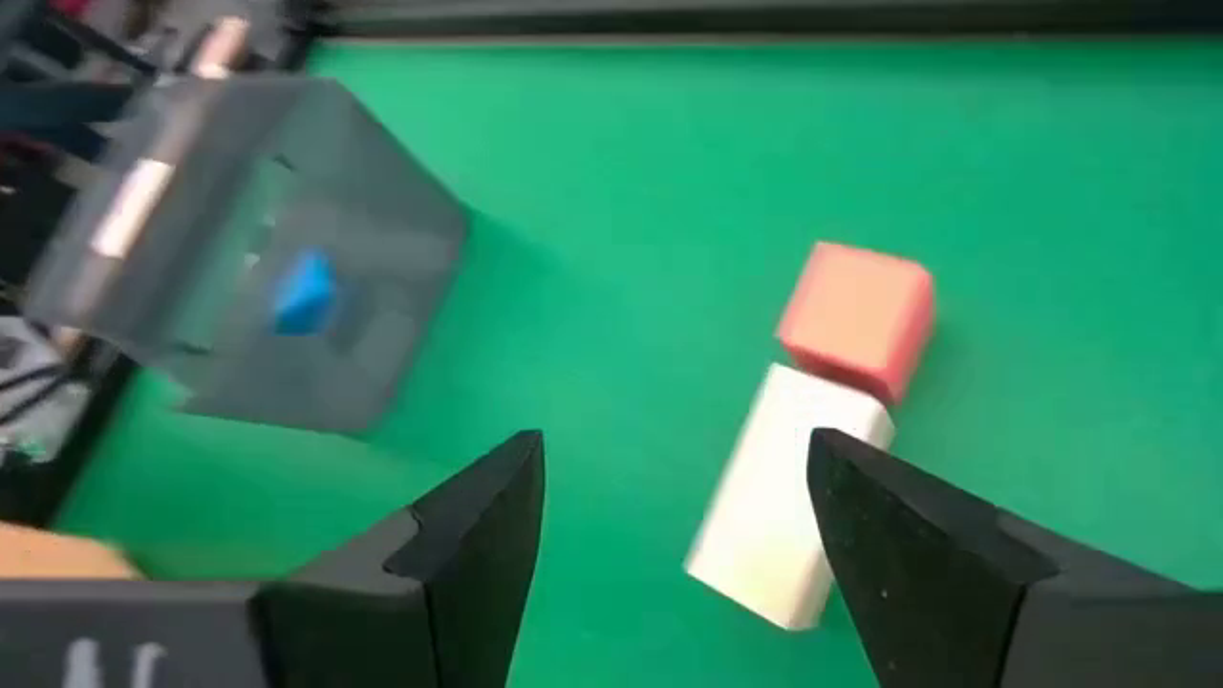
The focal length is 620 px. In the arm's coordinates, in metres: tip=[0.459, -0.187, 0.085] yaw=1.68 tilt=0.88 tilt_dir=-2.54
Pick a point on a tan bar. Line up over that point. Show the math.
Tan bar: at (784, 501)
Spot straight below the gripper: (769, 493)
Offset right in the image ≈ 0.004 m
Offset up in the image ≈ -0.002 m
Image right, in the arm's axes = (cos(yaw), sin(yaw)) = (cos(1.68), sin(1.68)) = (-0.109, 0.994)
Image up, in the arm's axes = (-sin(yaw), cos(yaw)) = (-0.994, -0.109)
Move = offset right × image right + offset up × image up = 0.004 × (-0.109, 0.994) + (-0.002) × (-0.994, -0.109) = (0.002, 0.004) m
New position = tip + move = (0.459, -0.187) + (0.002, 0.004) = (0.461, -0.183) m
Length of the move = √(0.002² + 0.004²) = 0.004 m
Already lined up (within 0.02 m)? 0.004 < 0.02, so yes
